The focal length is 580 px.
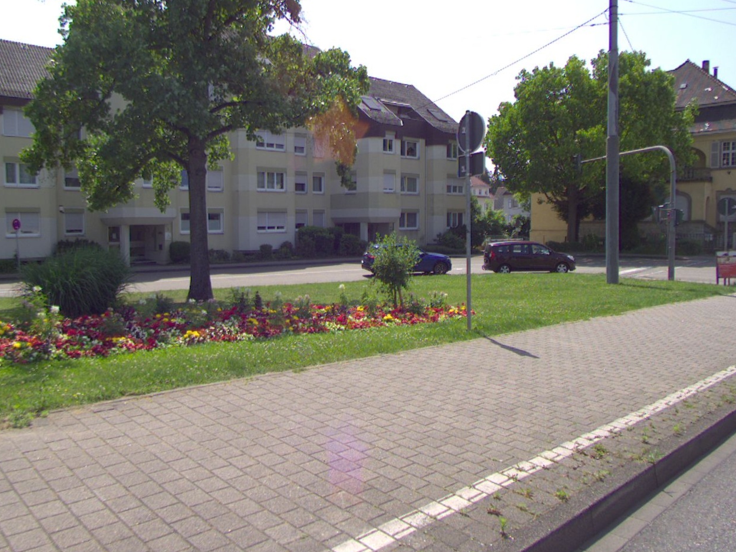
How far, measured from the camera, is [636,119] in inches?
1575

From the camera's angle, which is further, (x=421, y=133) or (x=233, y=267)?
(x=421, y=133)

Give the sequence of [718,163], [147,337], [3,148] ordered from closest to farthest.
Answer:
[147,337] < [3,148] < [718,163]

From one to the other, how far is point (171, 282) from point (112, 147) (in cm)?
1202

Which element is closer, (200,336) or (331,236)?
(200,336)

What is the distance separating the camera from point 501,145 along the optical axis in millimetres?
43861

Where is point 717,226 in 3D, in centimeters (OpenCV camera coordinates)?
(2554, -360, 4666)

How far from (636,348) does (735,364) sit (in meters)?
1.14

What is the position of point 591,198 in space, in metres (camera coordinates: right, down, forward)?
(16.60, -5.67, 46.17)

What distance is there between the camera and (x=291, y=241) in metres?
40.5

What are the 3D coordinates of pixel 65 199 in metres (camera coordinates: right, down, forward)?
(-18.16, -4.40, 33.12)

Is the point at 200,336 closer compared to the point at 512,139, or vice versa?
the point at 200,336

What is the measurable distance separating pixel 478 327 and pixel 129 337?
17.0ft

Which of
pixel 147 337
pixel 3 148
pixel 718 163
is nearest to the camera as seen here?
pixel 147 337

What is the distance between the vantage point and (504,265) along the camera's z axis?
99.8 feet

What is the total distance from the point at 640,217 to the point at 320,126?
115 ft

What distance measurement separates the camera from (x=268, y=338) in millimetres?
7453

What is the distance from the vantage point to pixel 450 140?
47845 mm

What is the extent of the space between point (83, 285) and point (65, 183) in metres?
28.1

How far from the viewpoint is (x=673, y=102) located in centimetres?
4354

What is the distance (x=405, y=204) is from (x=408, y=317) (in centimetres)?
3653

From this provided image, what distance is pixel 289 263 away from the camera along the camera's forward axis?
3606cm

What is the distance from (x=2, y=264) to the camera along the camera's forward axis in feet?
96.5
